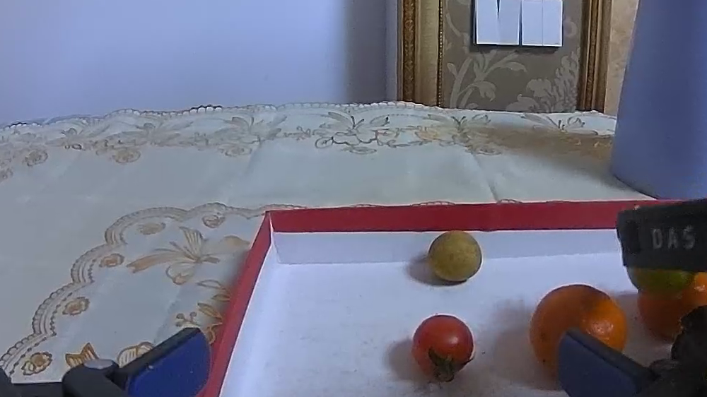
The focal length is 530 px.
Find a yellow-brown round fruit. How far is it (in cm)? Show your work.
Location: (454, 256)
Endpoints: (426, 257), (482, 257)
Span in the image = 482 - 426 = 56 px
Actual span ≈ 3.1 cm
Distance = focal length · actual span / span in the image = 530 · 3.1 / 56 = 29.3 cm
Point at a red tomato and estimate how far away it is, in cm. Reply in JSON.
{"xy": [442, 342], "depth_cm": 21.5}
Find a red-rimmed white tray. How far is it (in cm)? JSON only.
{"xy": [329, 217], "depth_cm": 30.4}
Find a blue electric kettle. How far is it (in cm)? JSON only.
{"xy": [704, 69], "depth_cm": 35.3}
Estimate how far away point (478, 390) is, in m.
0.215
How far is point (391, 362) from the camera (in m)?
0.234
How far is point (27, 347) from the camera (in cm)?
22.6
